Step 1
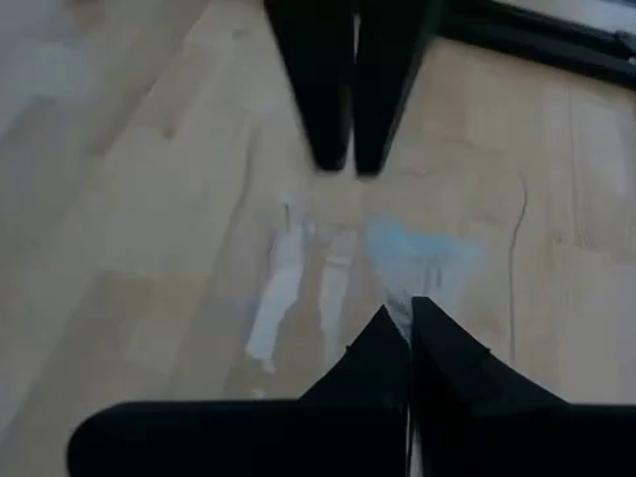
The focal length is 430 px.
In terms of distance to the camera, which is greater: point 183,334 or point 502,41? point 502,41
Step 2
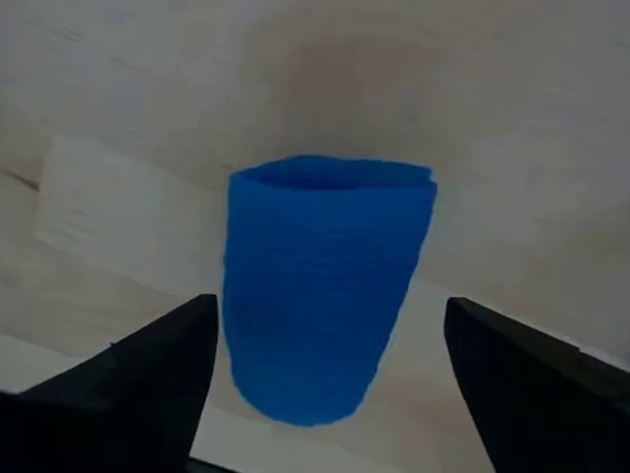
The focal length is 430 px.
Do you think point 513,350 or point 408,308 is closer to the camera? point 513,350
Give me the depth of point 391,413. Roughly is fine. about 18 cm
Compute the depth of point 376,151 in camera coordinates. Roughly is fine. about 14 cm
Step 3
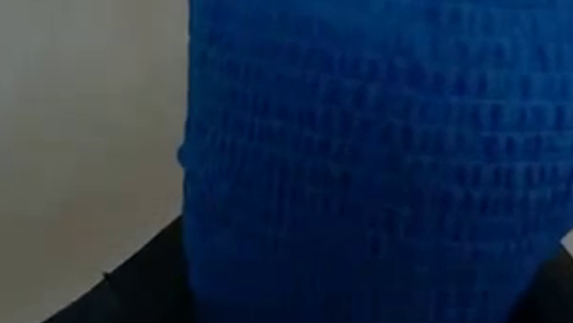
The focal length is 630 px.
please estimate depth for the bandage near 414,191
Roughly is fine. about 6 cm
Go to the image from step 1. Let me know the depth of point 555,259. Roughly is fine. about 35 cm
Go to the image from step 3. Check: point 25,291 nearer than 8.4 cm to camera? no
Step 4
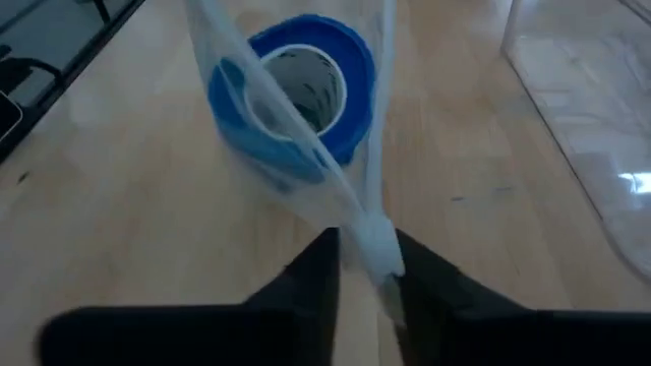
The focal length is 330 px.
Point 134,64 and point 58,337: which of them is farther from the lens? point 134,64
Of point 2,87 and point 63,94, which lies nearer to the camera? point 2,87
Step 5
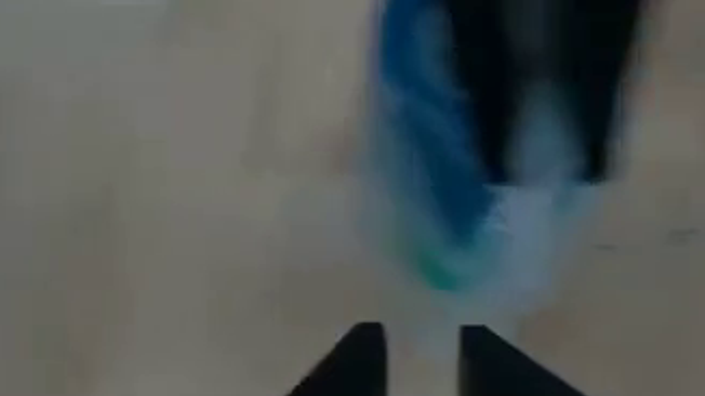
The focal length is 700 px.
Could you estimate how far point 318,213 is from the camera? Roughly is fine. about 26 cm
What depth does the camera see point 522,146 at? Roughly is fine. about 9 cm
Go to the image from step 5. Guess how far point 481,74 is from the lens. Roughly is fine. about 9 cm
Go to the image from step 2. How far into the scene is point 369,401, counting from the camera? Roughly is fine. about 18 cm
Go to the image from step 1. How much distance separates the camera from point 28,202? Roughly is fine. about 34 cm
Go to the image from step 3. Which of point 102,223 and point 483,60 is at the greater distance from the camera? point 102,223
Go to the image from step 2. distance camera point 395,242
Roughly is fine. about 10 cm
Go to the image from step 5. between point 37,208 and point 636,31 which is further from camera point 37,208
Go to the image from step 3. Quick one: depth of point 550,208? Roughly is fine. about 6 cm
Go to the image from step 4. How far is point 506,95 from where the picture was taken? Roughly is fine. about 24 cm
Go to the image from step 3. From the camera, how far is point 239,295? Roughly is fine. about 7 cm
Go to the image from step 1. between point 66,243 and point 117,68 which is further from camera point 117,68
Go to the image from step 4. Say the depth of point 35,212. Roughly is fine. about 19 cm
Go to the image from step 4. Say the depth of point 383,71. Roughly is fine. about 25 cm
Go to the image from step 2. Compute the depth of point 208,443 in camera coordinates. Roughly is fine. about 18 cm
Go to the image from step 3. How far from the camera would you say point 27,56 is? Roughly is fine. about 15 cm
